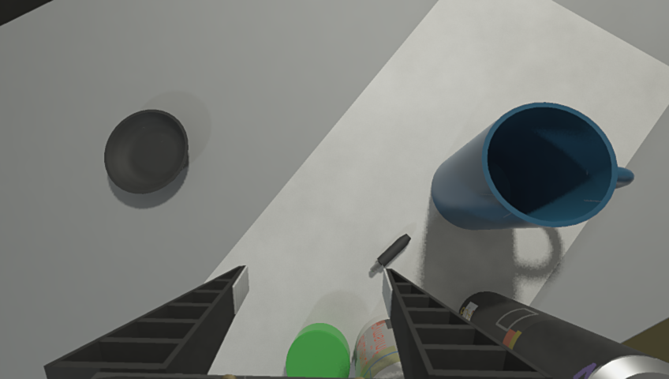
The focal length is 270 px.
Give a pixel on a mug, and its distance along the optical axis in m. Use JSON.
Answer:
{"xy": [530, 172], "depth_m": 0.216}

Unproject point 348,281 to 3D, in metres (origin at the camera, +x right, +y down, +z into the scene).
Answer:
(0.013, 0.084, 0.246)

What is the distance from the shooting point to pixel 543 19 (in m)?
0.28

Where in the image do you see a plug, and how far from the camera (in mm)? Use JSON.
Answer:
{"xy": [391, 252], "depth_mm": 238}

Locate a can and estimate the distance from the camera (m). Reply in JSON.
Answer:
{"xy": [558, 342], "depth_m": 0.133}

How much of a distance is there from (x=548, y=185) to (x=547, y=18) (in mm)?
197

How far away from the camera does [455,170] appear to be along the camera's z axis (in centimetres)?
19.5

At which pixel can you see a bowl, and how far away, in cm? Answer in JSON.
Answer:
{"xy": [146, 151], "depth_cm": 27.7}

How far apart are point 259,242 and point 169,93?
0.19 meters

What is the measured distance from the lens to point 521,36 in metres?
0.27

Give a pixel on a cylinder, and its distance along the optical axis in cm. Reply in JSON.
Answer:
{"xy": [319, 353], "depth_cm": 21.8}

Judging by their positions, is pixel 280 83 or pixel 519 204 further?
pixel 280 83

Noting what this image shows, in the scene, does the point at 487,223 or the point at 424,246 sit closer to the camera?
the point at 487,223

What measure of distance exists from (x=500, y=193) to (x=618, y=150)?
0.12m

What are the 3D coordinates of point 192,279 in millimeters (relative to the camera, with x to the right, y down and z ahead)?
(-135, 85, 257)

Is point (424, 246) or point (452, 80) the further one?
point (452, 80)

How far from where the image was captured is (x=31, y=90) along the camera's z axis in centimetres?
30.3

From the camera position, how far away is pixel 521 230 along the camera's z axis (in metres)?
0.24

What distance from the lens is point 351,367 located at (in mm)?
234

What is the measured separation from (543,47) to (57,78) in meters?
0.52

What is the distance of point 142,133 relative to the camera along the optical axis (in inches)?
11.02

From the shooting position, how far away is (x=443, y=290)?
239 mm
